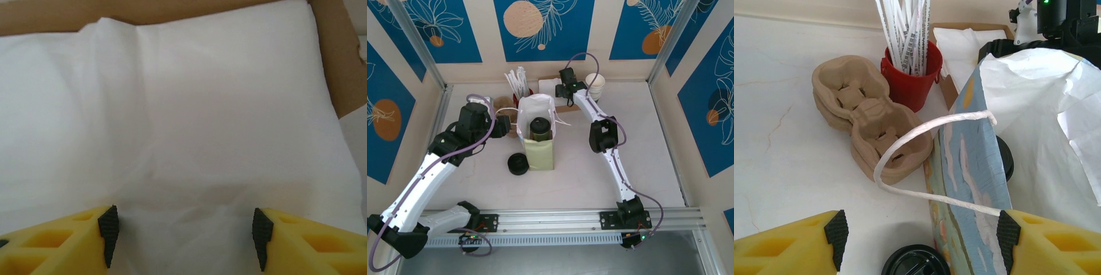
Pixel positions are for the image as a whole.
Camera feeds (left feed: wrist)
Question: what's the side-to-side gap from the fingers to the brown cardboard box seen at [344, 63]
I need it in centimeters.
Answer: right: 7.0

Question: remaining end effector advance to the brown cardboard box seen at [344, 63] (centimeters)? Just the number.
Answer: 3.5

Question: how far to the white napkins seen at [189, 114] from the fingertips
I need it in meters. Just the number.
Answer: 0.045

